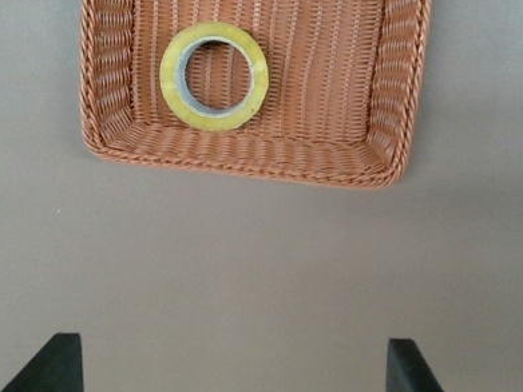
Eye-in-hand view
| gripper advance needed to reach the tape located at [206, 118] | 398 mm |
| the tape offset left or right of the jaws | Left 57 mm |
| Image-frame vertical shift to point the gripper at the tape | Up |
